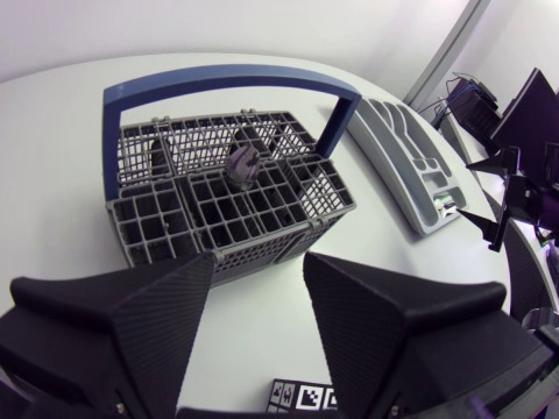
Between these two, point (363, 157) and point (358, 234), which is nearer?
point (358, 234)

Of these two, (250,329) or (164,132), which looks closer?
(164,132)

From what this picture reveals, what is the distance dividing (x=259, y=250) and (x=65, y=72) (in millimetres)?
556

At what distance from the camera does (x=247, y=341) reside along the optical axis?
0.26m

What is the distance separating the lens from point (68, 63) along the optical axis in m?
0.39

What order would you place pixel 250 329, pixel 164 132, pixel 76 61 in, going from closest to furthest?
pixel 164 132 → pixel 250 329 → pixel 76 61

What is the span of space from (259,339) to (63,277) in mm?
232

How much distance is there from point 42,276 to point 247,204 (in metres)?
0.25

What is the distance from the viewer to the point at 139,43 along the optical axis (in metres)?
0.46

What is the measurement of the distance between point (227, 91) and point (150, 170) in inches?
14.50

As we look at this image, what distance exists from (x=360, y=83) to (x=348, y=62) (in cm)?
14.9

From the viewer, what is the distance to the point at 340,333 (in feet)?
0.25

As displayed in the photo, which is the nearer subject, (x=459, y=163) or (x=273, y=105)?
(x=273, y=105)

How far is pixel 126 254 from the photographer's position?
0.501 ft

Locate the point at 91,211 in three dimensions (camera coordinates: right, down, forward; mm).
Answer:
(-232, 6, 268)

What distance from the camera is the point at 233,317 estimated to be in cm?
27.4

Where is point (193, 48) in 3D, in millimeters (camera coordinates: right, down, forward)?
(-213, -410, 557)

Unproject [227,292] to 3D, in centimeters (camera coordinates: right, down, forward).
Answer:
(-5.7, 9.5, 28.6)

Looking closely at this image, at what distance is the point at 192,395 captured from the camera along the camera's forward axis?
210 mm

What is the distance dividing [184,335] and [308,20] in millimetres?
822

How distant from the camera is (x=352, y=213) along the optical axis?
42.7 cm

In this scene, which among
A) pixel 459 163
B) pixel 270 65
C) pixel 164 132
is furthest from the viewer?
pixel 459 163

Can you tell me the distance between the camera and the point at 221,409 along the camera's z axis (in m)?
0.21
